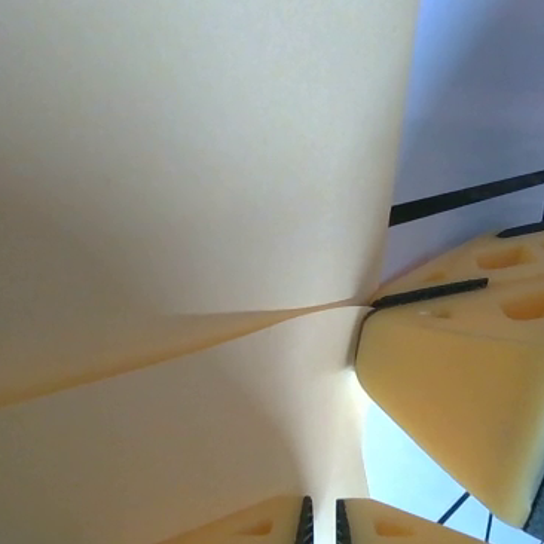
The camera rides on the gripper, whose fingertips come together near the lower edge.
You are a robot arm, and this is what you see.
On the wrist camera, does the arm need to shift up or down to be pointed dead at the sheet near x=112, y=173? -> up
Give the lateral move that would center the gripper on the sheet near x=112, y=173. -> 25mm to the left
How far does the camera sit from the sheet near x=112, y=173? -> 67mm
